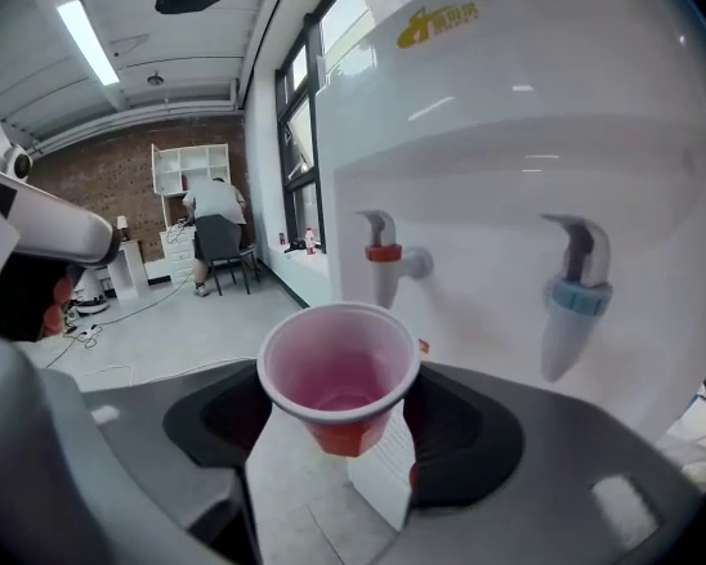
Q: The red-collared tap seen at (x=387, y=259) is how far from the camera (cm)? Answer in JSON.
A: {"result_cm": 12.0}
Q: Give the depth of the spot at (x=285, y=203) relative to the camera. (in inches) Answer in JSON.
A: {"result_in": 83.0}
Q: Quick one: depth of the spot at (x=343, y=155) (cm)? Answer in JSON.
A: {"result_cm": 13.6}
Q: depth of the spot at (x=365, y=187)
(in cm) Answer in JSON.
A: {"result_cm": 13.8}
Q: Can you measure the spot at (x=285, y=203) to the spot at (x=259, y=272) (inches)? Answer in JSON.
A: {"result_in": 39.1}
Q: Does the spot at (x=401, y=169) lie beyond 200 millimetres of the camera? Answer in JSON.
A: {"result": false}
